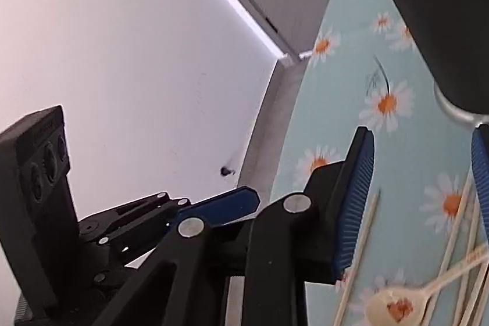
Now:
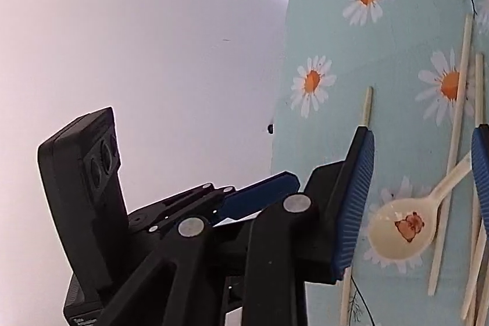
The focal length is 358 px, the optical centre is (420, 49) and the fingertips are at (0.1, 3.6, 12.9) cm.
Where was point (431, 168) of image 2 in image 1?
[425, 266]
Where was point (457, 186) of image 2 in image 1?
[446, 286]
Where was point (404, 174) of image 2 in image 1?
[400, 266]
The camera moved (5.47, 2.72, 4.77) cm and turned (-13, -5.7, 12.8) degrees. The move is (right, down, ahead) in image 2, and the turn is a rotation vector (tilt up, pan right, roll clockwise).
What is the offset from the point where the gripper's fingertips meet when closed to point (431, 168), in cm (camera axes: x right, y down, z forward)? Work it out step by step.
In image 1: (425, 266)
Lens distortion: too large to triangulate
Depth by eye ≈ 22.8 cm
Right of the camera ≈ 0.7 cm
Down from the camera ≈ 7.9 cm
Offset = (right, down, depth) − fingertips = (0.7, 7.9, 22.8) − (0.1, 3.6, 12.9) = (0.6, 4.3, 9.9) cm
Would closing now pinch that exact spot? no
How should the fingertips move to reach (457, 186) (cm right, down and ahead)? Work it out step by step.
In image 1: (446, 286)
Lens distortion: too large to triangulate
Depth by eye ≈ 21.3 cm
Right of the camera ≈ 2.4 cm
Down from the camera ≈ 8.7 cm
Offset = (right, down, depth) − fingertips = (2.4, 8.7, 21.3) − (0.1, 3.6, 12.9) = (2.3, 5.1, 8.4) cm
Would closing now pinch that exact spot? no
